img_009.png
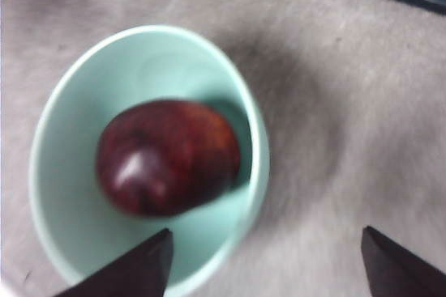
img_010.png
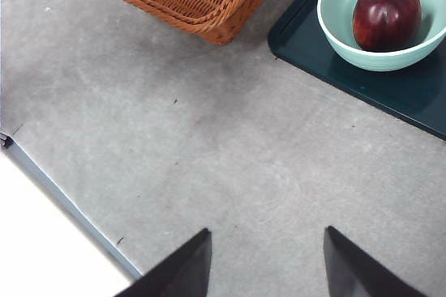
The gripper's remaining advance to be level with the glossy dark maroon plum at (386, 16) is 236 millimeters.
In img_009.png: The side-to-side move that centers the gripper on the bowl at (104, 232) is 81 millimeters left.
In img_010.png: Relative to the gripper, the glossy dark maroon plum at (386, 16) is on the right.
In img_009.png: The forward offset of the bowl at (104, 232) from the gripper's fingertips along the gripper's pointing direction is 51 millimeters.
